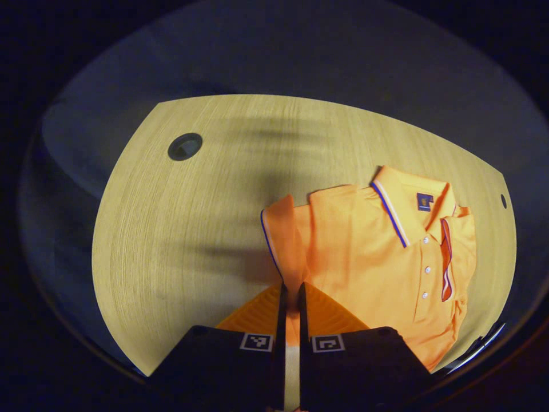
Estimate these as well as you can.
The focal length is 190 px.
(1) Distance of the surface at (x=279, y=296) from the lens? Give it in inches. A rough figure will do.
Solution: It's roughly 4 in from the lens.
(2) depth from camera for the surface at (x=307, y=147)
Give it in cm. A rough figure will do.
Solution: That's 24 cm.
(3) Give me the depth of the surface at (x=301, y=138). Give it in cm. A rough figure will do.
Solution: It's roughly 24 cm from the lens.
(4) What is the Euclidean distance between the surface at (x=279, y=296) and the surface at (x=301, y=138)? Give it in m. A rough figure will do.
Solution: About 0.23 m.
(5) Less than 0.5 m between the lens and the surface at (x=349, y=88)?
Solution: Yep.
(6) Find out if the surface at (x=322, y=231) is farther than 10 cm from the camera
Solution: Yep.
